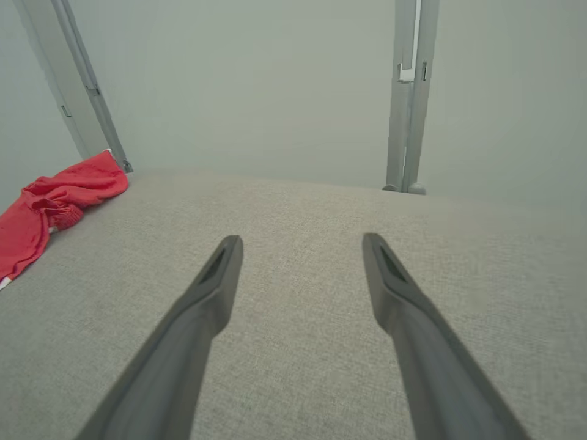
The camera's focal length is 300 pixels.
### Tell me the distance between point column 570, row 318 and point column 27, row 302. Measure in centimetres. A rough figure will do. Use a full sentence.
Taking depth into account, point column 570, row 318 and point column 27, row 302 are 49 centimeters apart.

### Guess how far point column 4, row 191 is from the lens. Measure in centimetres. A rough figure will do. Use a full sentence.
The depth of point column 4, row 191 is 83 centimeters.

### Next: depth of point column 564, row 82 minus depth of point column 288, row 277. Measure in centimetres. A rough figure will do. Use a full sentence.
The distance from the camera to point column 564, row 82 exceeds that to point column 288, row 277 by 23 centimeters.

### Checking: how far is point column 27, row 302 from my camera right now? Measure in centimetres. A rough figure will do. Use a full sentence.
The scene depth at point column 27, row 302 is 30 centimeters.

